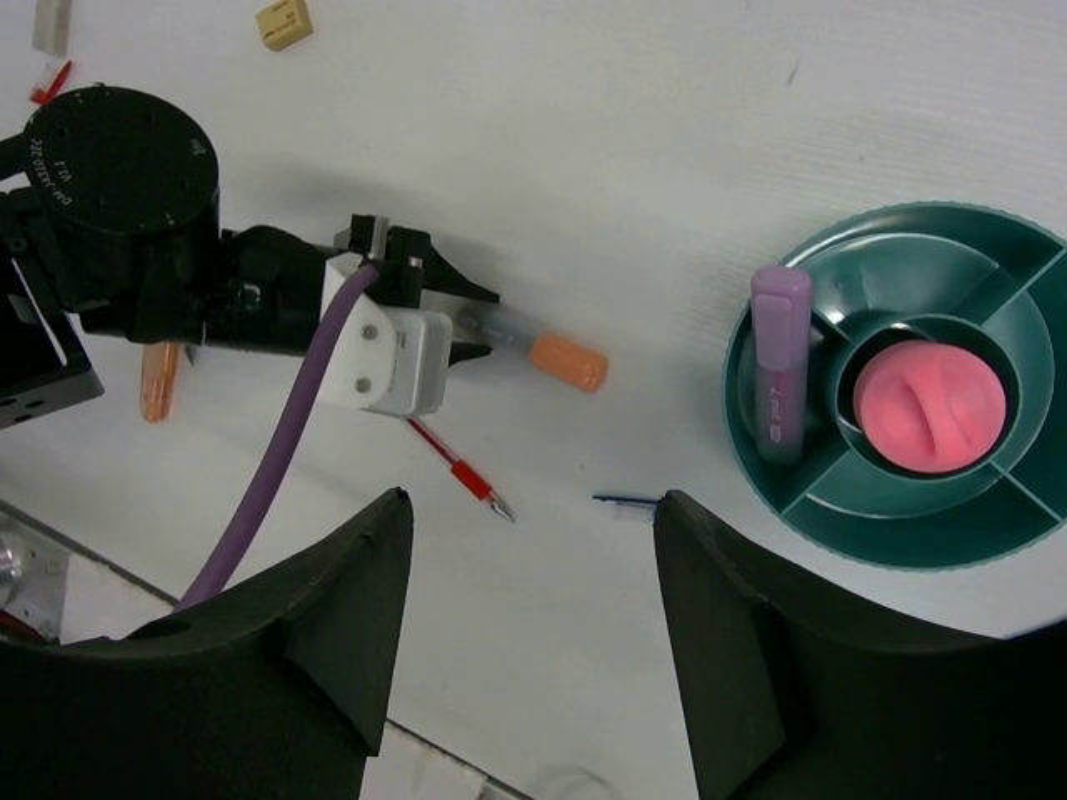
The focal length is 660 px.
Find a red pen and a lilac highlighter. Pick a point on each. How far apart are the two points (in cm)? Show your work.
Red pen: at (479, 487), depth ≈ 43.2 cm
Lilac highlighter: at (779, 287), depth ≈ 25.5 cm
Difference across the image ≈ 16.7 cm
Depth difference = 43.2 - 25.5 = 17.7 cm
Total distance = √(difference across the image² + depth difference²) = √(16.7² + 17.7²) = 24.3 cm
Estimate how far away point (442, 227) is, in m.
0.420
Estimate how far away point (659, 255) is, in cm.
37.9
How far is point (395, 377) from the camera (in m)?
0.244
